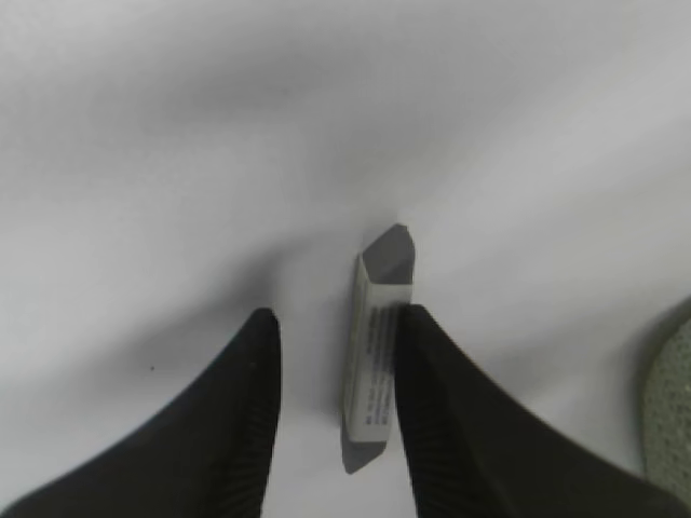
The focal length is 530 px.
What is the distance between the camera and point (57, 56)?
95 mm

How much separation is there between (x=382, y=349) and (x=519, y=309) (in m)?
0.038

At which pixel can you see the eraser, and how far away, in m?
(378, 336), 0.115 m

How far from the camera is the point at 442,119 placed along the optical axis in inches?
4.23

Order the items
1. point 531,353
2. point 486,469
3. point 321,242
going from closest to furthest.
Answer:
point 486,469
point 321,242
point 531,353

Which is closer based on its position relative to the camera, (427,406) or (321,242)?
(427,406)

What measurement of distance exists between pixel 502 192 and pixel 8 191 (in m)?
0.101

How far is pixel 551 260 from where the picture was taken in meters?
0.125

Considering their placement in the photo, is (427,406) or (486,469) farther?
(427,406)

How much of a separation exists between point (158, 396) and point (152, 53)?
80 mm

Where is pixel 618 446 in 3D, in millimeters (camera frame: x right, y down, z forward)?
(79, 60, 155)

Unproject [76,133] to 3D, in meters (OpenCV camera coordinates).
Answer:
(-0.052, -0.020, 0.101)

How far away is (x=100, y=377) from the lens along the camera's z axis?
0.414 ft

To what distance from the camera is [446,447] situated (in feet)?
0.261

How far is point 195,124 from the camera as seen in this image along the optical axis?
0.103m

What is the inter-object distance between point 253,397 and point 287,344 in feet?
0.127

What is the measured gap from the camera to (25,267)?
112 mm

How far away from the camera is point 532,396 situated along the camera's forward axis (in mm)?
144
